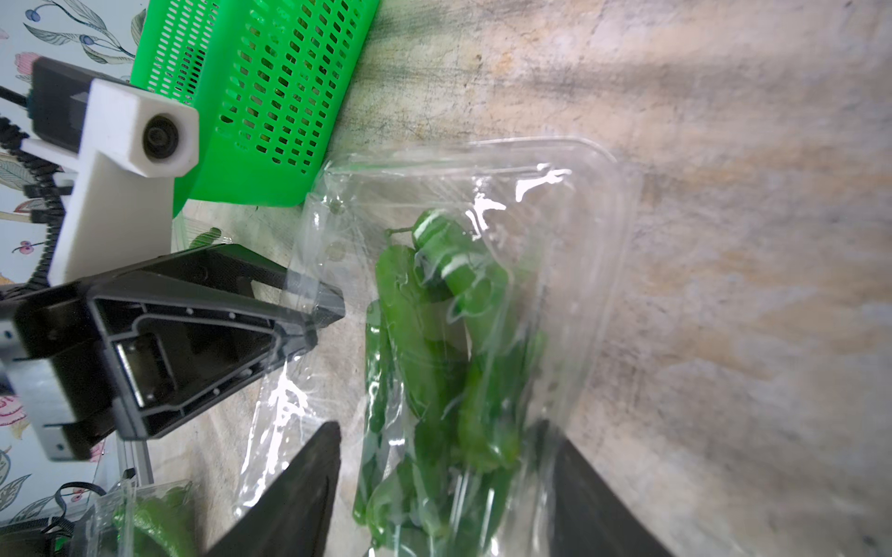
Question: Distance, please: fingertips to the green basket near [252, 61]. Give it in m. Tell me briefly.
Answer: It measures 0.218 m.

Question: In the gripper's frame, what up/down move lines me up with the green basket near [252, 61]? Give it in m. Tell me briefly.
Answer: The gripper should go 0.107 m up.

